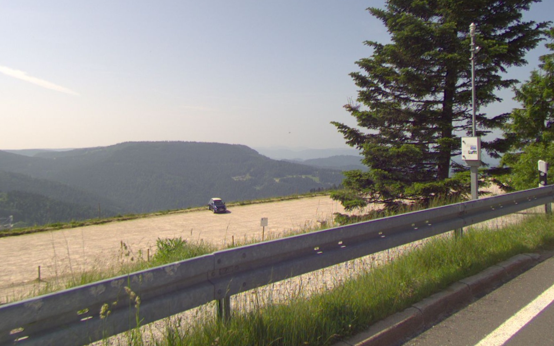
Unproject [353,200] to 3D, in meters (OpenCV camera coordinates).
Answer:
(2.54, 0.87, 15.02)

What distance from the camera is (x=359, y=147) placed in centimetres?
1734

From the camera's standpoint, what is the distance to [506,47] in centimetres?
1595

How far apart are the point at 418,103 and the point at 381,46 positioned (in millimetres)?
2501

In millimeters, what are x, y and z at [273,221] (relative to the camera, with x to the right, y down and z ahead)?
(-445, 5123, 48501)

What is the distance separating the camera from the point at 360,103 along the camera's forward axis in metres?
16.6

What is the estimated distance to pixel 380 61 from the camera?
689 inches

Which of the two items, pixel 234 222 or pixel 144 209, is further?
pixel 144 209

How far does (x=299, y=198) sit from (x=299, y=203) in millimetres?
3279

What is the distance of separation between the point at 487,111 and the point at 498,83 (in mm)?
1328

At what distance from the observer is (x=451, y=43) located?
14.3 metres

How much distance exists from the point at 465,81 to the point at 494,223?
7.24 m

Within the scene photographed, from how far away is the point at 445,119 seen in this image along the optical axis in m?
16.2

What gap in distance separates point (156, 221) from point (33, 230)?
12.5m

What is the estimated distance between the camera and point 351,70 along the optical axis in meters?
15.5

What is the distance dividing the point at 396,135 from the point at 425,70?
111 inches

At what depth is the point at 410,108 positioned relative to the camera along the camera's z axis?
18510mm

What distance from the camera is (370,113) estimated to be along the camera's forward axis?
15619mm

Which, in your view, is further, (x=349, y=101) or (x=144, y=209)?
(x=144, y=209)

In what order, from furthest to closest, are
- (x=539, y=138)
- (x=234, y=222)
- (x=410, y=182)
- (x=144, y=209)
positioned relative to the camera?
(x=144, y=209) > (x=234, y=222) > (x=539, y=138) > (x=410, y=182)

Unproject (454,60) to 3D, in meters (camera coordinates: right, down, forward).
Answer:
(5.40, -3.33, 13.73)

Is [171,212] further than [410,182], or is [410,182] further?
[171,212]

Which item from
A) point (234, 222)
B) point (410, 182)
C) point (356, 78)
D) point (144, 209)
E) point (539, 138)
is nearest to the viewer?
point (410, 182)
